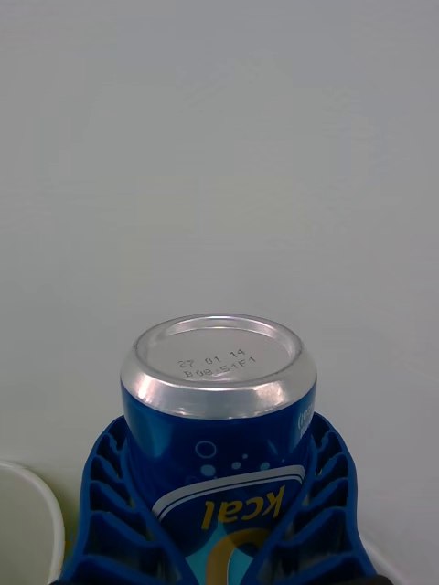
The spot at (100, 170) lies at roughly 7.6 in from the camera.
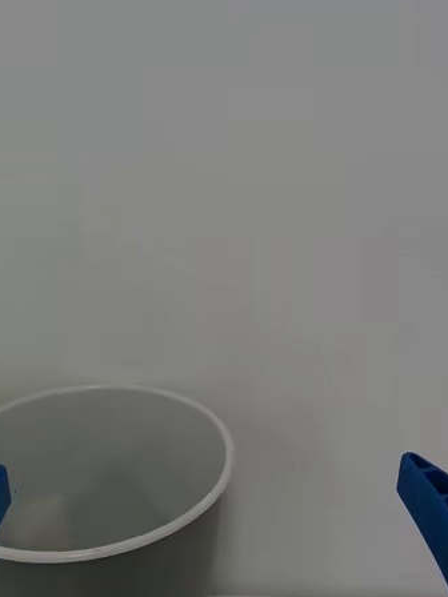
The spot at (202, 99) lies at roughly 15.1 in from the camera.
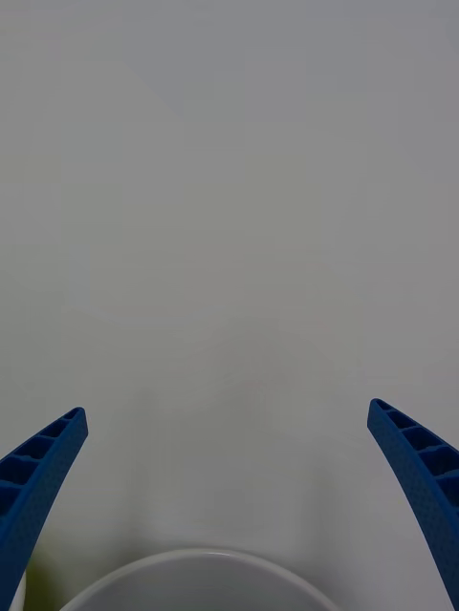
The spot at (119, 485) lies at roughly 10.0 in from the camera.
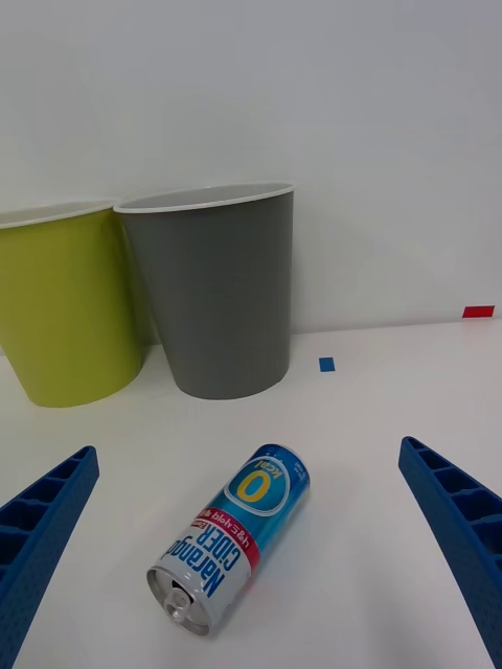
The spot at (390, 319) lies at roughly 24.8 in from the camera.
